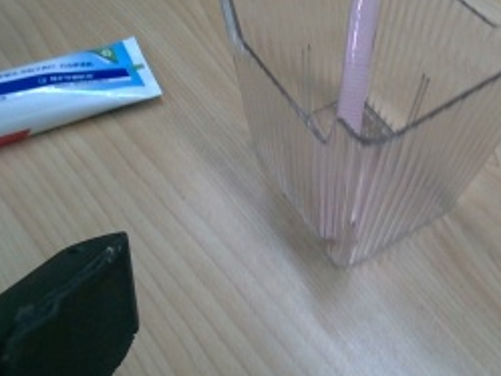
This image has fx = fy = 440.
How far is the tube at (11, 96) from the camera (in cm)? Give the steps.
Physical size ≈ 3.8 cm
Edges: (5, 72), (23, 136)
Size in pixels = √((23 − 5)² + (136 − 72)²) = 66 px
Depth = focal length × physical size / size in pixels = 440 × 3.8 / 66 = 25.3 cm
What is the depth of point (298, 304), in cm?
21.3
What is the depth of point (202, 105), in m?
0.276
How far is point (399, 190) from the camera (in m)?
0.166
